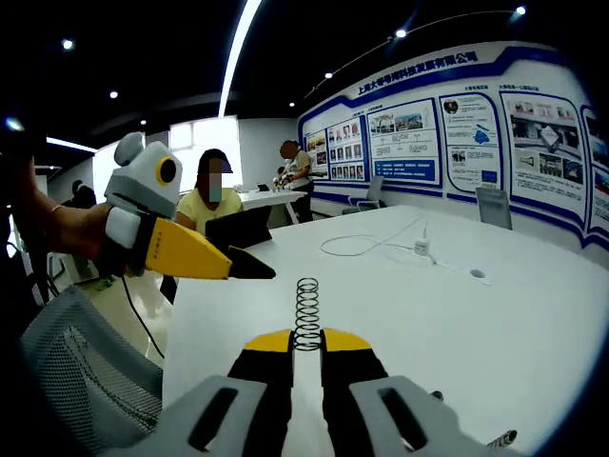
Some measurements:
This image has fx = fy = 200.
> Estimate the distance from the camera to the spot at pixel [318, 250].
56 centimeters
> Depth reading at the spot at pixel [280, 165]?
477 centimeters
> Depth estimate for the spot at pixel [245, 125], please.
416 centimeters
